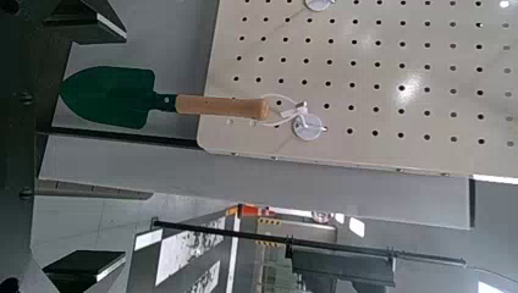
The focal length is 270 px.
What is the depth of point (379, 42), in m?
0.328
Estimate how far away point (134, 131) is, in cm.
38.4
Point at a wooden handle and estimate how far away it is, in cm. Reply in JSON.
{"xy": [247, 108], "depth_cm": 23.9}
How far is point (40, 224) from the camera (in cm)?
130.1
